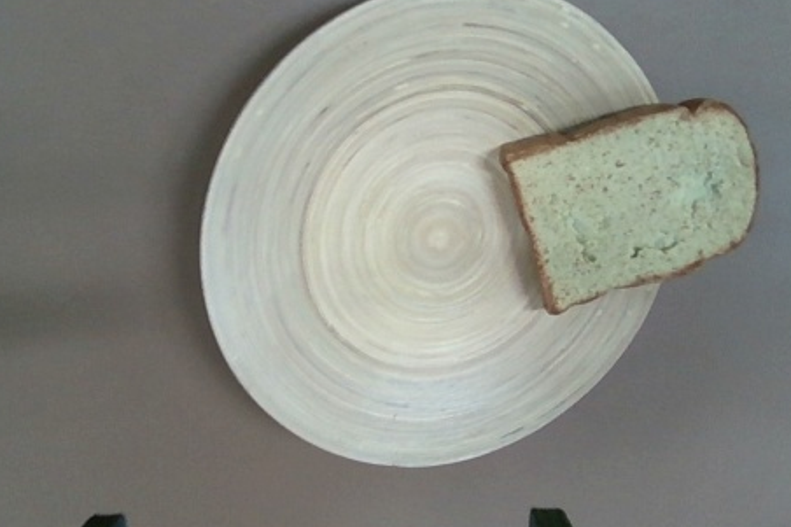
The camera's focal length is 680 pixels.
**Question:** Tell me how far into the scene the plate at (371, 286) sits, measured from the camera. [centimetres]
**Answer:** 43.0 cm

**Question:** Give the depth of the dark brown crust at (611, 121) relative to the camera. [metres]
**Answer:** 0.401 m

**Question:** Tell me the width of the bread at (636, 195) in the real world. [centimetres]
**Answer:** 13.9 cm

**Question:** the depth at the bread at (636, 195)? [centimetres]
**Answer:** 41.2 cm

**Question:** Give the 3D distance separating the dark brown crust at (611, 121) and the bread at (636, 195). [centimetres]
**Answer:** 4.8 cm

